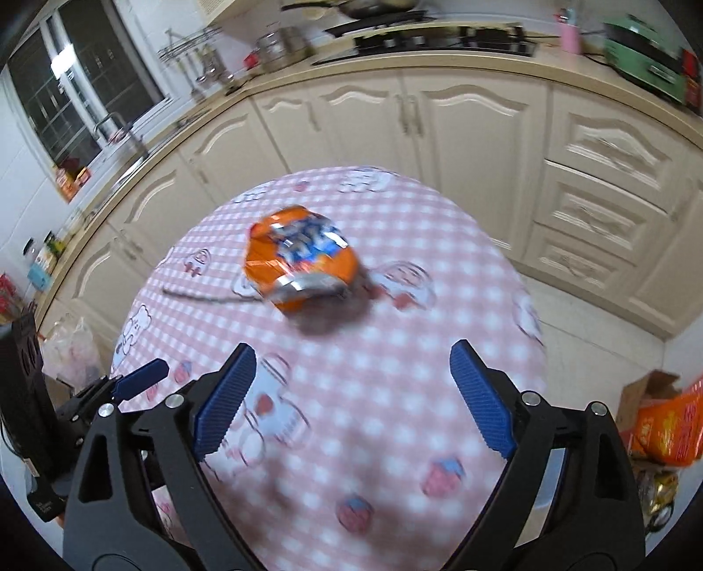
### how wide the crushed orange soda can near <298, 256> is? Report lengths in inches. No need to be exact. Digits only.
3

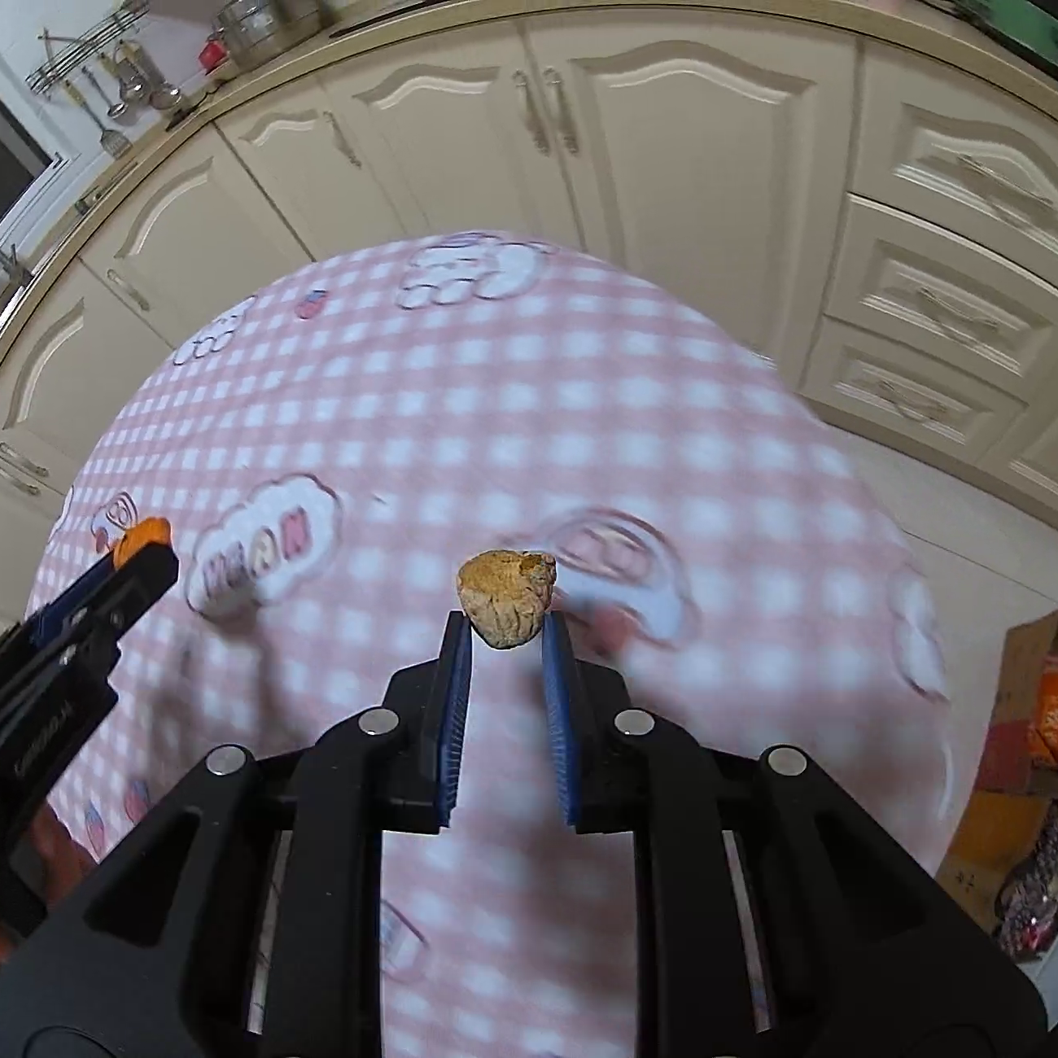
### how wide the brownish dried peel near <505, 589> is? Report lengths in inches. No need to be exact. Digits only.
1

